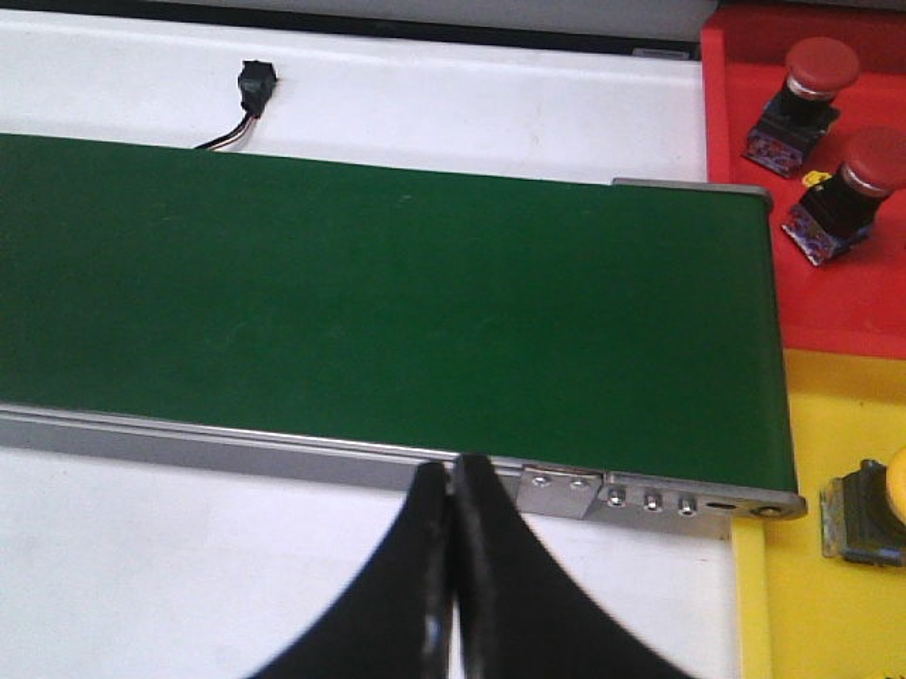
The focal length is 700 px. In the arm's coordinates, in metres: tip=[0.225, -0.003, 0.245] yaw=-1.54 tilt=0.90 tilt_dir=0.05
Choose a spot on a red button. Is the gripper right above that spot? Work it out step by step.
Red button: at (823, 64)
Where the gripper would land: (476, 641)
Error right in the image ≈ 0.195 m
Error up in the image ≈ 0.280 m
Image right, in the arm's axes = (cos(yaw), sin(yaw)) = (cos(-1.54), sin(-1.54)) = (0.031, -1.000)
Image up, in the arm's axes = (-sin(yaw), cos(yaw)) = (1.000, 0.031)
Move = error right * image right + error up * image up = 0.195 * (0.031, -1.000) + 0.280 * (1.000, 0.031) = (0.286, -0.186) m
Target = tip + move = (0.225, -0.003) + (0.286, -0.186) = (0.511, -0.189) m
Distance to move = sqrt(0.286^2 + (-0.186)^2) = 0.341 m
Lined up (within 0.02 m)? 0.341 >= 0.02, so no
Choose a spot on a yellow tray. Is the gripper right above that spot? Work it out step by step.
Yellow tray: at (818, 616)
Where the gripper would land: (476, 641)
Error right in the image ≈ 0.156 m
Error up in the image ≈ 0.017 m
Image right, in the arm's axes = (cos(yaw), sin(yaw)) = (cos(-1.54), sin(-1.54)) = (0.031, -1.000)
Image up, in the arm's axes = (-sin(yaw), cos(yaw)) = (1.000, 0.031)
Move = error right * image right + error up * image up = 0.156 * (0.031, -1.000) + 0.017 * (1.000, 0.031) = (0.022, -0.155) m
Target = tip + move = (0.225, -0.003) + (0.022, -0.155) = (0.247, -0.158) m
Distance to move = sqrt(0.022^2 + (-0.155)^2) = 0.157 m
Lined up (within 0.02 m)? 0.157 >= 0.02, so no
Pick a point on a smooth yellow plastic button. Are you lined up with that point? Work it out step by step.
Smooth yellow plastic button: at (898, 466)
Where the gripper would land: (476, 641)
Error right in the image ≈ 0.169 m
Error up in the image ≈ 0.061 m
Image right, in the arm's axes = (cos(yaw), sin(yaw)) = (cos(-1.54), sin(-1.54)) = (0.031, -1.000)
Image up, in the arm's axes = (-sin(yaw), cos(yaw)) = (1.000, 0.031)
Move = error right * image right + error up * image up = 0.169 * (0.031, -1.000) + 0.061 * (1.000, 0.031) = (0.066, -0.167) m
Target = tip + move = (0.225, -0.003) + (0.066, -0.167) = (0.291, -0.170) m
Distance to move = sqrt(0.066^2 + (-0.167)^2) = 0.180 m
Lined up (within 0.02 m)? 0.180 >= 0.02, so no
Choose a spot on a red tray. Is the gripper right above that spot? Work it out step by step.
Red tray: at (844, 307)
Where the gripper would land: (476, 641)
Error right in the image ≈ 0.211 m
Error up in the image ≈ 0.176 m
Image right, in the arm's axes = (cos(yaw), sin(yaw)) = (cos(-1.54), sin(-1.54)) = (0.031, -1.000)
Image up, in the arm's axes = (-sin(yaw), cos(yaw)) = (1.000, 0.031)
Move = error right * image right + error up * image up = 0.211 * (0.031, -1.000) + 0.176 * (1.000, 0.031) = (0.183, -0.206) m
Target = tip + move = (0.225, -0.003) + (0.183, -0.206) = (0.408, -0.209) m
Distance to move = sqrt(0.183^2 + (-0.206)^2) = 0.276 m
Lined up (within 0.02 m)? 0.276 >= 0.02, so no
